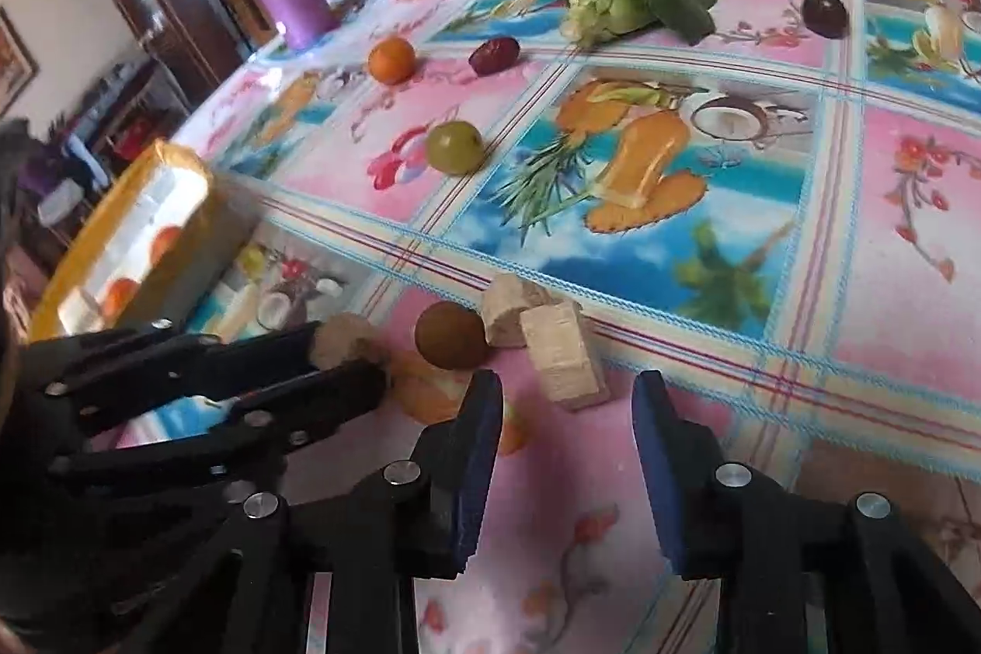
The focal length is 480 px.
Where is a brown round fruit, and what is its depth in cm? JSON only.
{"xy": [453, 336], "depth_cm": 13.4}
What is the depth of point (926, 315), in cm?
11.6
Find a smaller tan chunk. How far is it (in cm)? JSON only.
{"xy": [515, 305], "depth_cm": 13.1}
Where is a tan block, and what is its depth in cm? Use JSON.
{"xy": [565, 356], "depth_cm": 11.4}
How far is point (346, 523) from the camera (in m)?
0.06
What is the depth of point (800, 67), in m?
0.20
